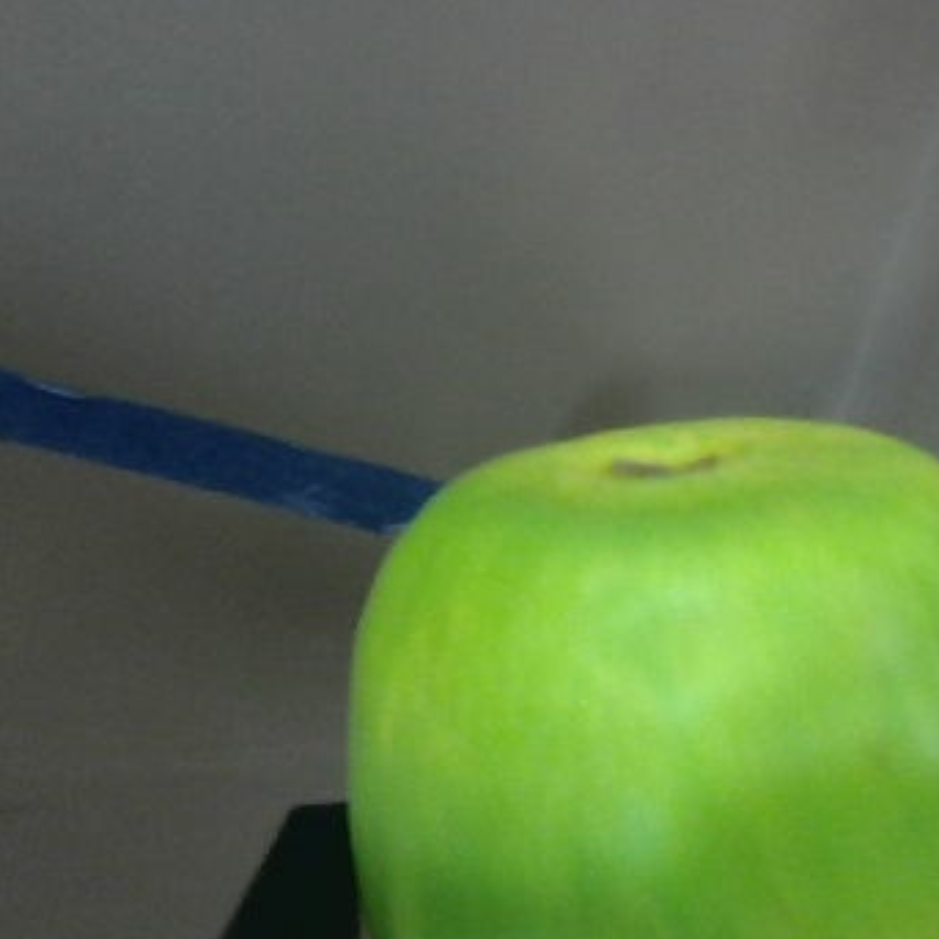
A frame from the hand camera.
Q: In the gripper frame, what's the up/down move from the current aim to the green apple at column 726, row 748?
(A) 2cm up
(B) 2cm down
A: A
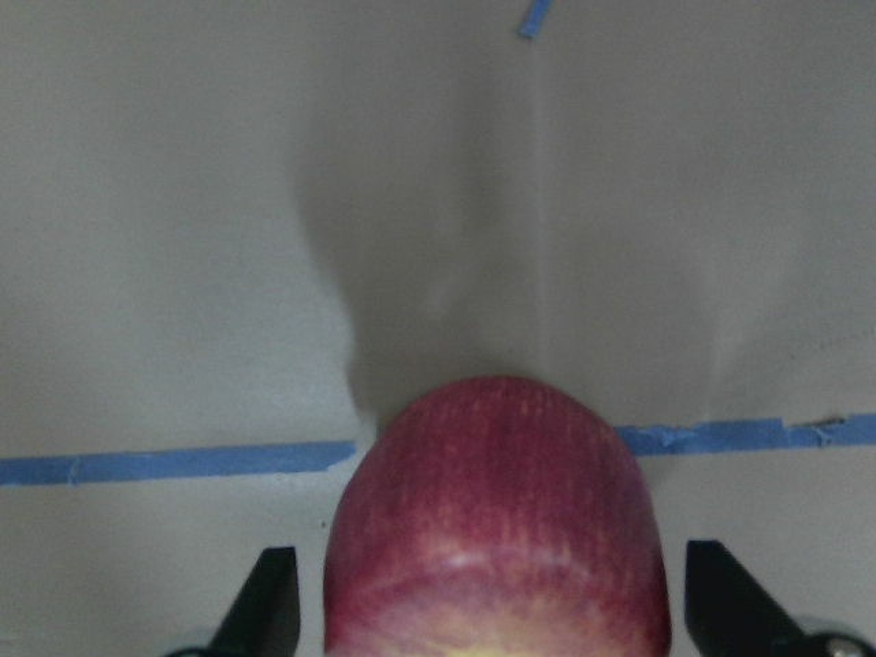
Q: In the gripper frame, what's the up/down move from the current aim to the dark apple at column 494, row 530?
(A) 3cm down
(B) 3cm up
A: B
